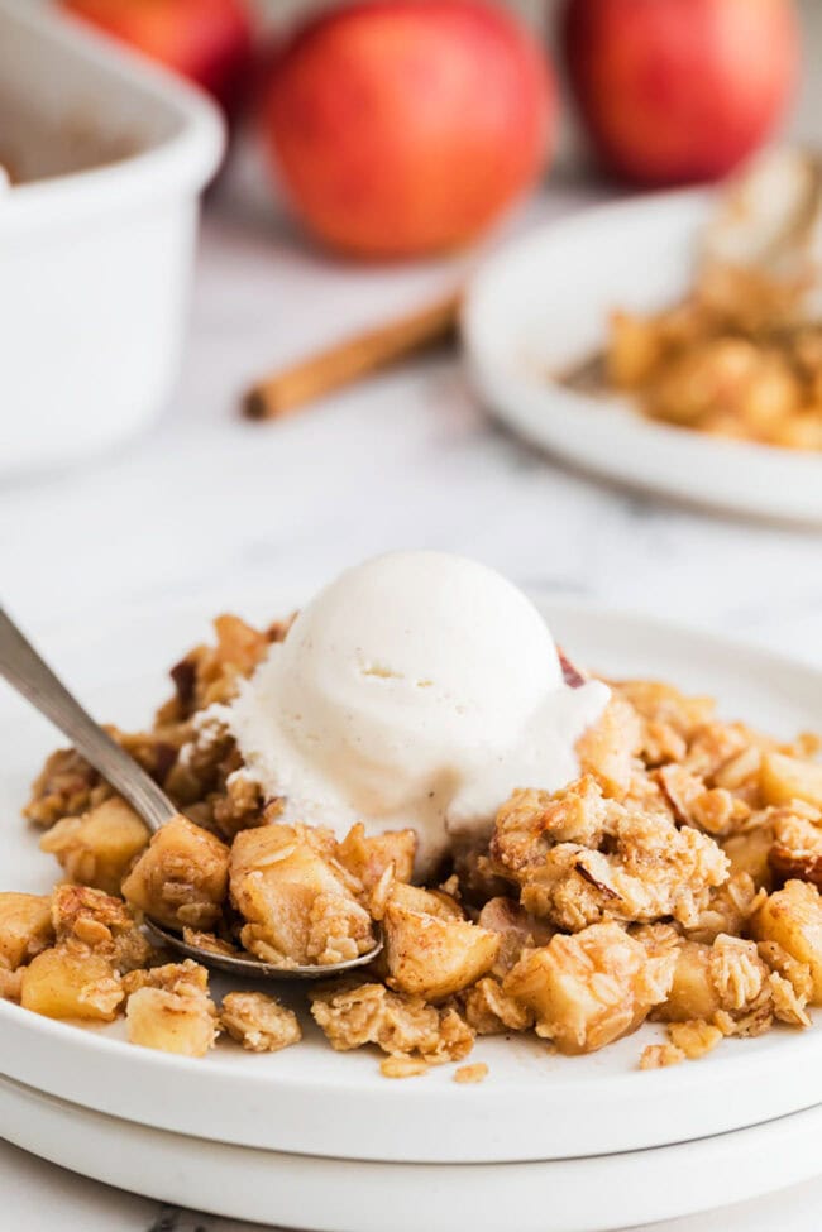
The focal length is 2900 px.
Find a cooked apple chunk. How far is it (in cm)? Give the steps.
Pixel: (591, 986)
Opposite edges: (514, 1000), (673, 971)
Size in the image = √((673 - 514)² + (1000 - 971)²) = 162 px
True size ≈ 2.3 cm
Distance = focal length × true size / size in the image = 2900 × 2.3 / 162 = 41.2 cm
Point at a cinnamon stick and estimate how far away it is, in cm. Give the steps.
Pixel: (349, 360)
Opposite edges: (243, 411), (458, 310)
Size in the image = √((458 - 243)² + (411 - 310)²) = 238 px
True size ≈ 6.2 cm
Distance = focal length × true size / size in the image = 2900 × 6.2 / 238 = 75.5 cm
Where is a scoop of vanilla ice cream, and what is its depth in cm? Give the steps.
Pixel: (411, 700)
Opposite edges: (229, 727), (597, 681)
Size in the image = √((597 - 229)² + (727 - 681)²) = 371 px
True size ≈ 5.8 cm
Distance = focal length × true size / size in the image = 2900 × 5.8 / 371 = 45.3 cm
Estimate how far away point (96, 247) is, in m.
0.644
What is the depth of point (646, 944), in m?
0.429
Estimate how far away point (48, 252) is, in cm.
63.2
